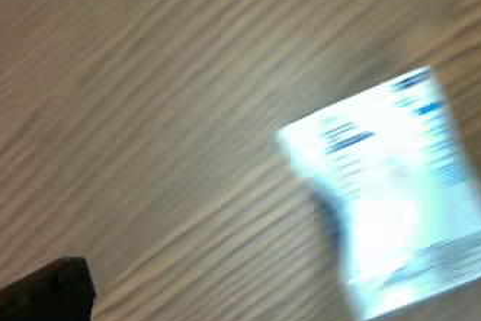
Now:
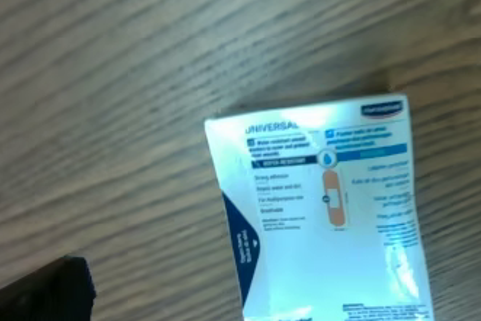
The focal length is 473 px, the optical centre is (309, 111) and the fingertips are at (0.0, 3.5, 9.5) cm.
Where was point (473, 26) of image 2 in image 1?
[463, 17]
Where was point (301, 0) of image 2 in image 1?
[331, 35]
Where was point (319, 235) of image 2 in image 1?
[388, 193]
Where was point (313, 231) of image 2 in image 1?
[382, 192]
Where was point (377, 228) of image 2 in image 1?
[432, 173]
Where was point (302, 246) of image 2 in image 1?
[378, 206]
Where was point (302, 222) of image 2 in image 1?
[372, 188]
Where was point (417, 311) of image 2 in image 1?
out of view
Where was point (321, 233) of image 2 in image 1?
[389, 191]
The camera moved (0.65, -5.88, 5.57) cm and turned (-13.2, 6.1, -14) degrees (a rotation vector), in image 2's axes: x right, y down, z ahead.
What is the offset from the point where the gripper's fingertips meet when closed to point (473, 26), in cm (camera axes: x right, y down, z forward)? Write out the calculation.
Same point in image 1: (463, 17)
Lens distortion: small
With the camera's turn undone = (463, 17) rotated by (13.2, -6.1, 14) degrees = (449, -61)
Shift in y = -61 - 26 = -87 px
Pixels from centre = -61 - 111 = -172 px
Depth = (focal length * move down - pixels from centre * move ahead) / shift = (473 * (-5.88) - (-172) * 5.57) / (-87) = (-2781.24 - (-958.04)) / (-87) = -1823.2 / (-87) = 21.0 cm
Right of the camera = (x - centre x) * depth / focal length = (473 - 309) * 21.0 / 473 = 7.3 cm
Down from the camera = (y - centre y) * depth / focal length = (26 - 111) * 21.0 / 473 = -3.8 cm
From the fingertips = (right, down, depth) - fingertips = (7.3, -3.8, 21.0) - (0.0, 3.5, 9.5) = (7.3, -7.3, 11.5) cm
Is that point where the fingertips would close? no
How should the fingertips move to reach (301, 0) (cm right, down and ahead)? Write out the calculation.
Same point in image 1: (331, 35)
Lens distortion: small
With the camera's turn undone = (331, 35) rotated by (13.2, -6.1, 14) degrees = (313, -80)
Shift in y = -80 - 0 = -80 px
Pixels from centre = -80 - 111 = -191 px
Depth = (focal length * move down - pixels from centre * move ahead) / shift = (473 * (-5.88) - (-191) * 5.57) / (-80) = (-2781.24 - (-1063.87)) / (-80) = -1717.37 / (-80) = 21.5 cm
Right of the camera = (x - centre x) * depth / focal length = (301 - 309) * 21.5 / 473 = -0.4 cm
Down from the camera = (y - centre y) * depth / focal length = (0 - 111) * 21.5 / 473 = -5.0 cm
From the fingertips = (right, down, depth) - fingertips = (-0.4, -5.0, 21.5) - (0.0, 3.5, 9.5) = (-0.4, -8.5, 12.0) cm
Is that point where the fingertips would close? no
